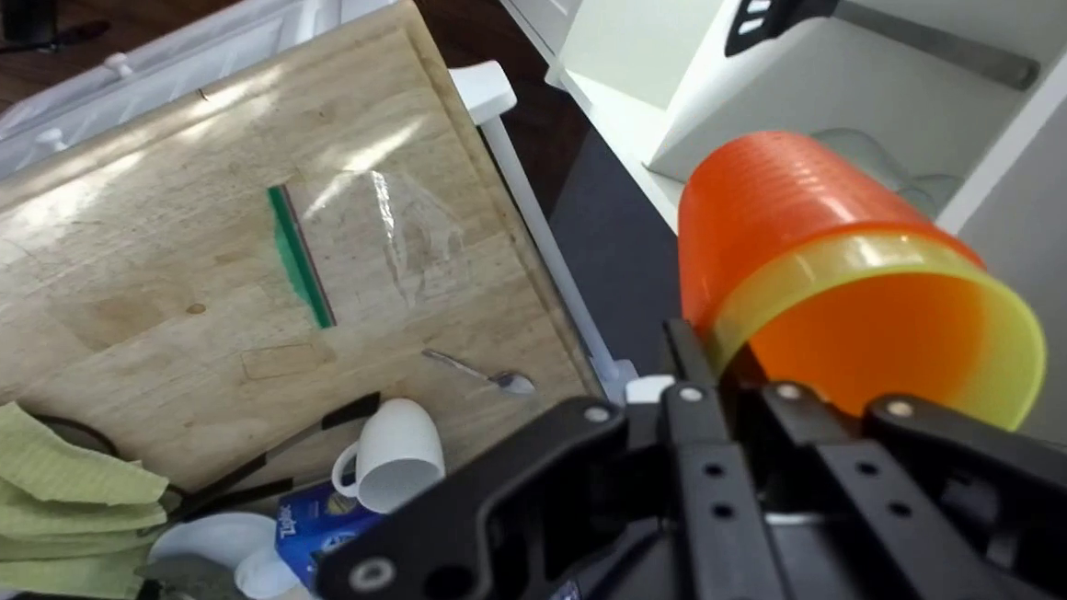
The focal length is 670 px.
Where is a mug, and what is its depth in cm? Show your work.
Position in the image: (400, 432)
Edges: (355, 478), (435, 426)
Apparent span = √((435 − 355)² + (478 − 426)²) = 95 px
Actual span ≈ 10.2 cm
Depth = focal length × actual span ÷ apparent span = 670 × 10.2 ÷ 95 = 71.9 cm
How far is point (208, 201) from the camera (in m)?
0.618
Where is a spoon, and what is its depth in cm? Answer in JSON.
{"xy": [509, 380], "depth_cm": 83.4}
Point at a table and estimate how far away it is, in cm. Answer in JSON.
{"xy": [152, 231], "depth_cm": 62.0}
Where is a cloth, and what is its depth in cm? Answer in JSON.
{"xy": [68, 483], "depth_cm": 71.2}
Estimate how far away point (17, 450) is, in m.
0.684
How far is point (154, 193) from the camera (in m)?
0.602
